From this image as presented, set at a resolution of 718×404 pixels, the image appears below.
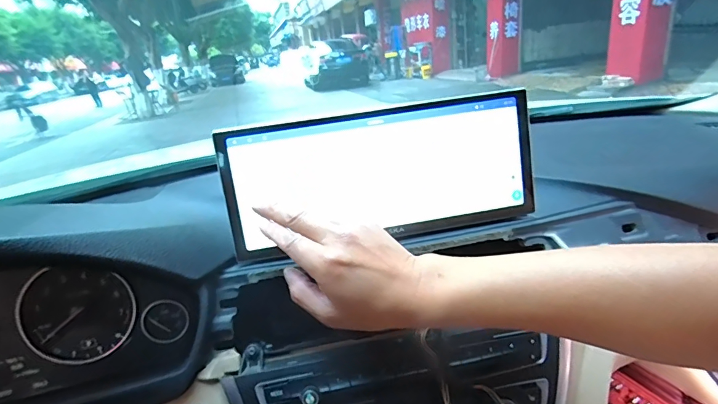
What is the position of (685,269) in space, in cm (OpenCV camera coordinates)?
(21.6, 4.5, 27.3)

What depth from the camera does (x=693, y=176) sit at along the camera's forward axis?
51.7 cm

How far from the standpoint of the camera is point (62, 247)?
297mm

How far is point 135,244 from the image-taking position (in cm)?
34.6

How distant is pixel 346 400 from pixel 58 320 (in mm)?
289

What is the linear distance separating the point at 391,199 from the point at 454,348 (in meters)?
0.159

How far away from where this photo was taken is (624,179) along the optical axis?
19.42 inches

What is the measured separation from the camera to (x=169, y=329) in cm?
42.3

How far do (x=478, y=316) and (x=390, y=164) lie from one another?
0.597 feet

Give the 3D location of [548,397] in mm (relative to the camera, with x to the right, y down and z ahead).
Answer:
(186, 191, 403)

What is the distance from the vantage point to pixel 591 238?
17.91 inches

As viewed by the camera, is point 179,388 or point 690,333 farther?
point 179,388

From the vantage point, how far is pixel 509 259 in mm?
332

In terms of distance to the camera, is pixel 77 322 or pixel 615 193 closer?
pixel 77 322

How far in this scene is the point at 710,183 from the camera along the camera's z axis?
20.32 inches

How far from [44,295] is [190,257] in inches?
5.93

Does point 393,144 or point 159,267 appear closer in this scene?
point 159,267

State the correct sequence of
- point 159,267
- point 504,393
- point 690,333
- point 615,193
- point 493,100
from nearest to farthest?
point 690,333, point 159,267, point 504,393, point 493,100, point 615,193

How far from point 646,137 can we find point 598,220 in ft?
0.781

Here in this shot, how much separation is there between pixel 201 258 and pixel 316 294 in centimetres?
12.5

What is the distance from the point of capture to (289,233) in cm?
35.7

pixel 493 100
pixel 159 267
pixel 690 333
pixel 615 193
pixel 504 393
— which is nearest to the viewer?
pixel 690 333

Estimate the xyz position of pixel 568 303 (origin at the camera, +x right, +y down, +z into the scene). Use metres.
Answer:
(0.151, 0.073, 0.296)
